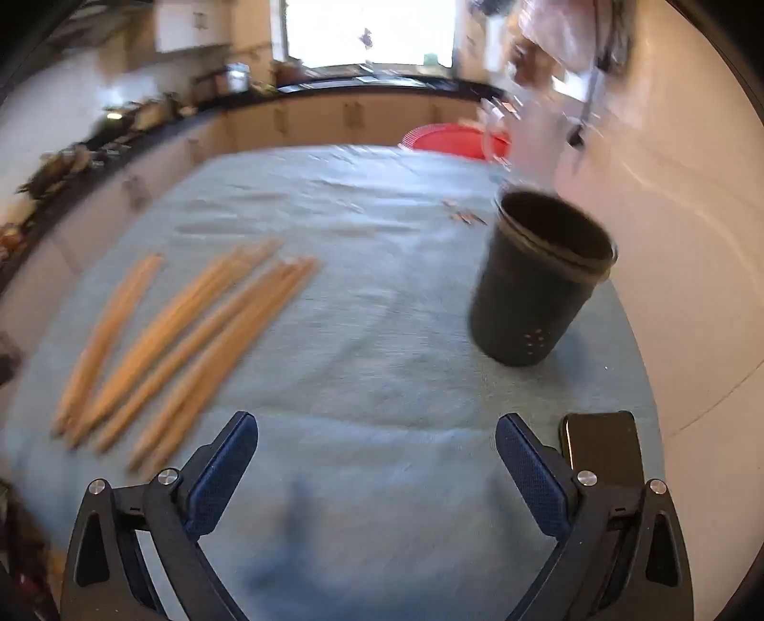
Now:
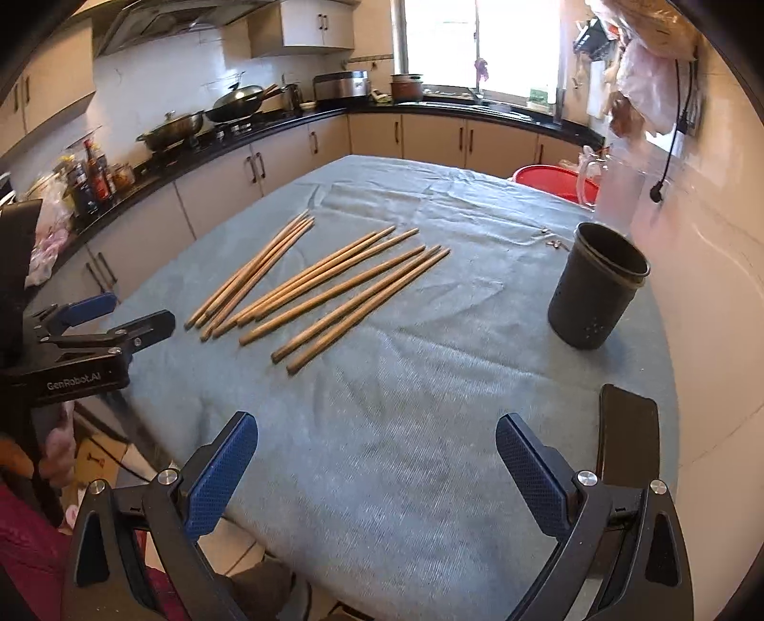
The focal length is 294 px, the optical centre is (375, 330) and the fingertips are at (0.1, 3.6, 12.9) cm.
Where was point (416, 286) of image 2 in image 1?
[276, 328]
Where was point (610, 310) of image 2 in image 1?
[558, 313]
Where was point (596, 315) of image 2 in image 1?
[540, 326]
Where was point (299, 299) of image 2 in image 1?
[142, 381]
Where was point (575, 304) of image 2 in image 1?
[507, 313]
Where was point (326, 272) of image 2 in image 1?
[167, 333]
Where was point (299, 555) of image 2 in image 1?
out of view
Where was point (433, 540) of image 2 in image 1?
out of view
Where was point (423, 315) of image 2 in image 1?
[290, 372]
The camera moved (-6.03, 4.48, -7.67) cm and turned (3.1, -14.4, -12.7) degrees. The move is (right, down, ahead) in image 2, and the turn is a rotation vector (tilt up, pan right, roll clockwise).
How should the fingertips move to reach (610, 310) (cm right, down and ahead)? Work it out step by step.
Match in image 1: (558, 313)
Lens distortion: too large to triangulate
Depth ≈ 19.3 cm
Right of the camera ≈ 20.3 cm
Down from the camera ≈ -1.8 cm
Offset = (right, down, depth) − fingertips = (20.3, -1.8, 19.3) − (0.1, 3.6, 12.9) = (20.2, -5.4, 6.4) cm
Between the fingers? no
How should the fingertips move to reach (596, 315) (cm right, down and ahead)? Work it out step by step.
Match in image 1: (540, 326)
Lens distortion: too large to triangulate
Depth ≈ 20.4 cm
Right of the camera ≈ 19.4 cm
Down from the camera ≈ -1.3 cm
Offset = (right, down, depth) − fingertips = (19.4, -1.3, 20.4) − (0.1, 3.6, 12.9) = (19.3, -4.9, 7.5) cm
Between the fingers? no
